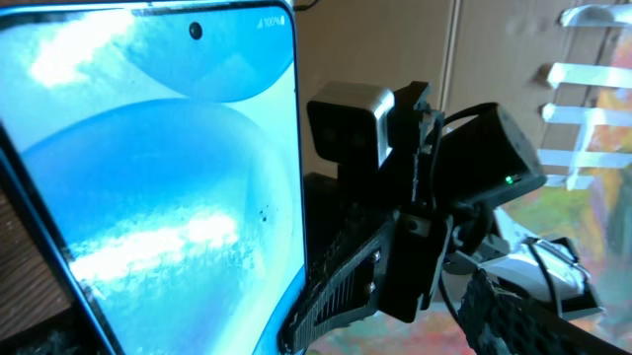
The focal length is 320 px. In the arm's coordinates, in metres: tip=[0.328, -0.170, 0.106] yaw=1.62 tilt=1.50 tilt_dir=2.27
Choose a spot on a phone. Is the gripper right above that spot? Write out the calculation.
Phone: at (150, 129)
Spot straight below the gripper: (237, 290)
Error right in the image ≈ -0.042 m
Error up in the image ≈ 0.037 m
Image right, in the arm's axes = (cos(yaw), sin(yaw)) = (cos(1.62), sin(1.62)) = (-0.049, 0.999)
Image up, in the arm's axes = (-sin(yaw), cos(yaw)) = (-0.999, -0.049)
Move = error right × image right + error up × image up = -0.042 × (-0.049, 0.999) + 0.037 × (-0.999, -0.049) = (-0.035, -0.044) m
New position = tip + move = (0.328, -0.170) + (-0.035, -0.044) = (0.293, -0.214) m
Distance to move = √((-0.035)² + (-0.044)²) = 0.056 m
Lined up (within 0.02 m)? 0.056 ≥ 0.02, so no
